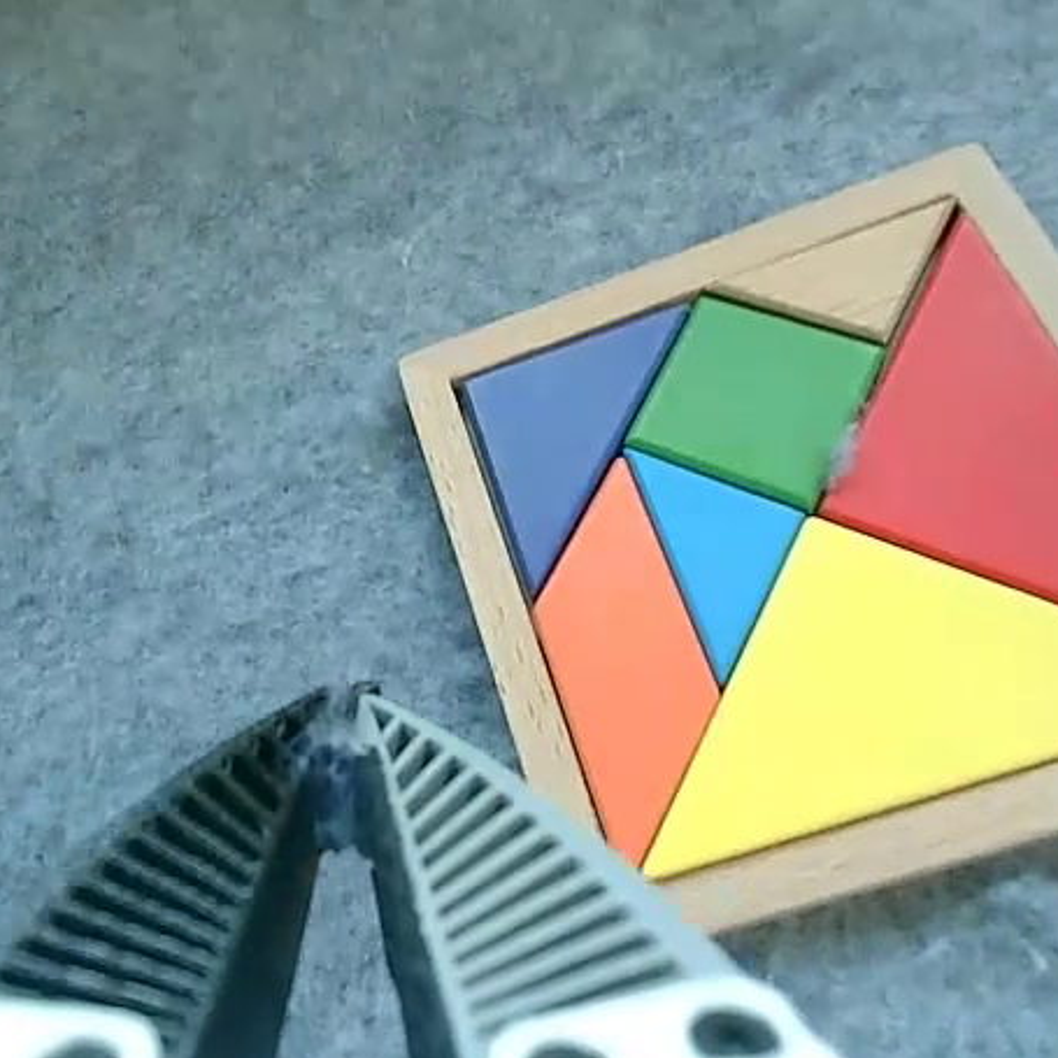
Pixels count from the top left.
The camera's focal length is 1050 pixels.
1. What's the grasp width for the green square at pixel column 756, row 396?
3.4 centimetres
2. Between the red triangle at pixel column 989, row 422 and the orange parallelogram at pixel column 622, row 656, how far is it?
7.6 centimetres
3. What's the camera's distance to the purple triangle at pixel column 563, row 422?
20.3 centimetres
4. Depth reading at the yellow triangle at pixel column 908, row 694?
17.0 centimetres
